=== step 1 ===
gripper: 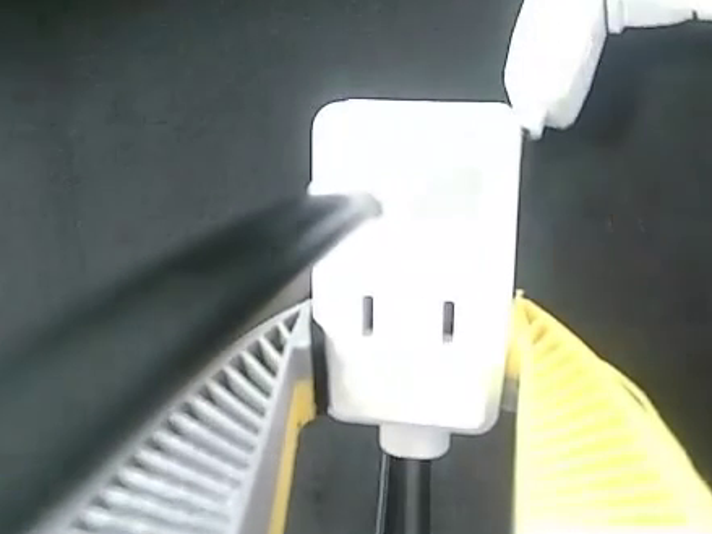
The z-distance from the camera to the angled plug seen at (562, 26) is 20.0 centimeters.
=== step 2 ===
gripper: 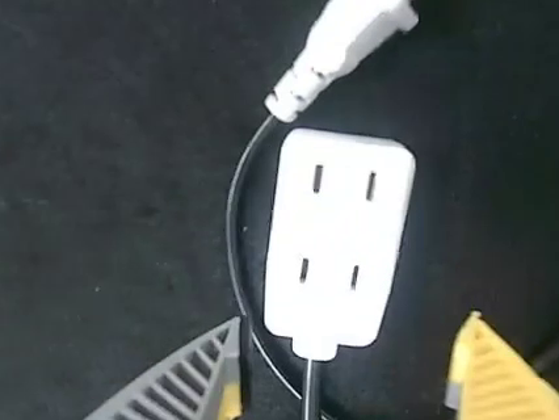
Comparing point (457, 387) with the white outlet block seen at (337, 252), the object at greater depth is the white outlet block seen at (337, 252).
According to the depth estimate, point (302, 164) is 13.8 centimeters from the camera.
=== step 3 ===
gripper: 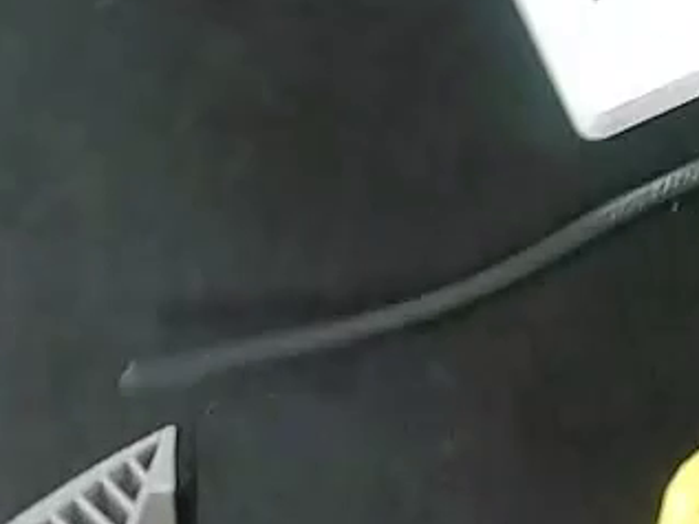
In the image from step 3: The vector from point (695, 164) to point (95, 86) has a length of 11.1 centimeters.
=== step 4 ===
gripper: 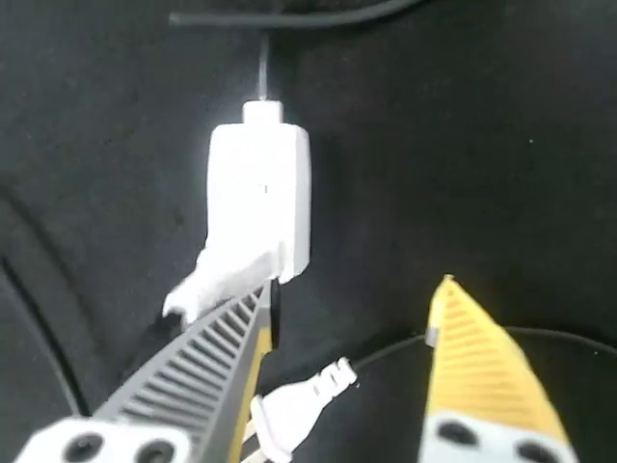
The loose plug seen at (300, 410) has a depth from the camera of 15.5 centimeters.
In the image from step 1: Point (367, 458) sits 20.2 centimeters from the camera.
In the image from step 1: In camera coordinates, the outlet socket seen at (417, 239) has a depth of 11.9 centimeters.
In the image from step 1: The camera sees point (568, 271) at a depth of 20.5 centimeters.
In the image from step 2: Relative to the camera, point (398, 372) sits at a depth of 16.2 centimeters.
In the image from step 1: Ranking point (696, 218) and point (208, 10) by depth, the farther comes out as point (208, 10).
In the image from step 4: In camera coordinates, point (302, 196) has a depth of 14.1 centimeters.
